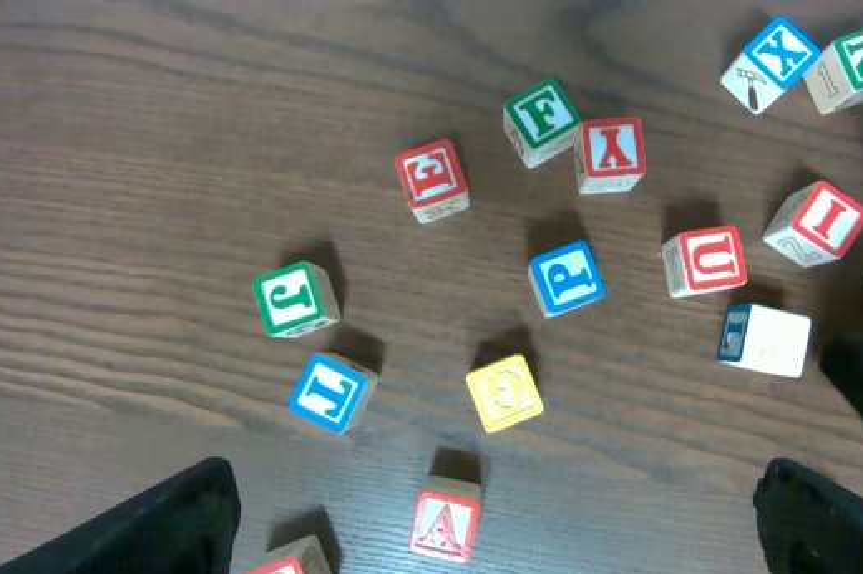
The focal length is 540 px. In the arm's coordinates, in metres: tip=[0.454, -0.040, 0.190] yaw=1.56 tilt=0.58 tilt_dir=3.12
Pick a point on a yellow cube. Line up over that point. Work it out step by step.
Yellow cube: at (500, 382)
Going straight down, the gripper lands at: (484, 410)
Gap right in the image ~ 0.008 m
Gap up in the image ~ 0.013 m
Image right, in the arm's axes = (cos(yaw), sin(yaw)) = (cos(1.56), sin(1.56)) = (0.011, 1.000)
Image up, in the arm's axes = (-sin(yaw), cos(yaw)) = (-1.000, 0.011)
Move = gap right * image right + gap up * image up = 0.008 * (0.011, 1.000) + 0.013 * (-1.000, 0.011) = (-0.013, 0.008) m
Target = tip + move = (0.454, -0.040) + (-0.013, 0.008) = (0.441, -0.032) m
Distance to move = sqrt((-0.013)**2 + 0.008**2) = 0.015 m
Already lined up (within 0.02 m)? 0.015 < 0.02, so yes
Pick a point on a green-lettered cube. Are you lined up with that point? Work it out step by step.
Green-lettered cube: at (294, 289)
Going straight down, the gripper lands at: (484, 410)
Gap right in the image ~ -0.095 m
Gap up in the image ~ 0.057 m
Image right, in the arm's axes = (cos(yaw), sin(yaw)) = (cos(1.56), sin(1.56)) = (0.011, 1.000)
Image up, in the arm's axes = (-sin(yaw), cos(yaw)) = (-1.000, 0.011)
Move = gap right * image right + gap up * image up = -0.095 * (0.011, 1.000) + 0.057 * (-1.000, 0.011) = (-0.058, -0.094) m
Target = tip + move = (0.454, -0.040) + (-0.058, -0.094) = (0.396, -0.134) m
Distance to move = sqrt((-0.058)**2 + (-0.094)**2) = 0.110 m
Lined up (within 0.02 m)? 0.110 >= 0.02, so no
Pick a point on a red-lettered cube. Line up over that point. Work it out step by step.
Red-lettered cube: at (427, 165)
Going straight down, the gripper lands at: (484, 410)
Gap right in the image ~ -0.030 m
Gap up in the image ~ 0.122 m
Image right, in the arm's axes = (cos(yaw), sin(yaw)) = (cos(1.56), sin(1.56)) = (0.011, 1.000)
Image up, in the arm's axes = (-sin(yaw), cos(yaw)) = (-1.000, 0.011)
Move = gap right * image right + gap up * image up = -0.030 * (0.011, 1.000) + 0.122 * (-1.000, 0.011) = (-0.122, -0.029) m
Target = tip + move = (0.454, -0.040) + (-0.122, -0.029) = (0.332, -0.069) m
Distance to move = sqrt((-0.122)**2 + (-0.029)**2) = 0.125 m
Already lined up (within 0.02 m)? 0.125 >= 0.02, so no
